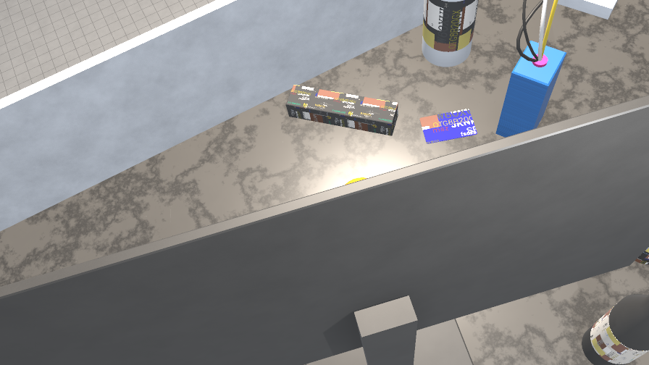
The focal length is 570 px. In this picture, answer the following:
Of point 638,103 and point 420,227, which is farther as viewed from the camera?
point 420,227

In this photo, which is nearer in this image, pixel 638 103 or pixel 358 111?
pixel 638 103

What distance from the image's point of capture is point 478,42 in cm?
104.2

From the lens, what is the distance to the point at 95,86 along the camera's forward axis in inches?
37.32

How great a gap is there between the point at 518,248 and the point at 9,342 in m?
0.417

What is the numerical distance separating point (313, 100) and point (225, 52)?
19.3 cm

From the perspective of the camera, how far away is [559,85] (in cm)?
97.6

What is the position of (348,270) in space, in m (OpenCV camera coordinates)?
(0.019, 0.070, 0.451)

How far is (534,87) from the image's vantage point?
0.807m

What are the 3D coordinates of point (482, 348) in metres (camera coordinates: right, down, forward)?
(0.218, 0.229, 0.783)

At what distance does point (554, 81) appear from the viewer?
843mm

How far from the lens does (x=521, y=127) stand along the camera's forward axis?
2.930ft

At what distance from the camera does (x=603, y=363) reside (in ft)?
2.407

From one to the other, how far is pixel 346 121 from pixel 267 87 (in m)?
0.259

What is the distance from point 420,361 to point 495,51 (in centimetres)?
57.2

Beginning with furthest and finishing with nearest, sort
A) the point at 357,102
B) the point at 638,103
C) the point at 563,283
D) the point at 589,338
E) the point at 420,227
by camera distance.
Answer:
the point at 357,102 → the point at 589,338 → the point at 563,283 → the point at 420,227 → the point at 638,103

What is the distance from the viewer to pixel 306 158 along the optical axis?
0.965m

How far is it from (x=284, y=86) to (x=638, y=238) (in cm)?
75.9

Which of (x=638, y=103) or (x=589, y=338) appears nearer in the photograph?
(x=638, y=103)

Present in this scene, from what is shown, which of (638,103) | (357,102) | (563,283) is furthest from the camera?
(357,102)

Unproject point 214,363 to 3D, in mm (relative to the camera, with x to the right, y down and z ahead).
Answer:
(-111, 182, 572)

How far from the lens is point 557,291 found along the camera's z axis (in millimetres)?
808

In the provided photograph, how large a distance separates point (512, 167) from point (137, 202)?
0.737m
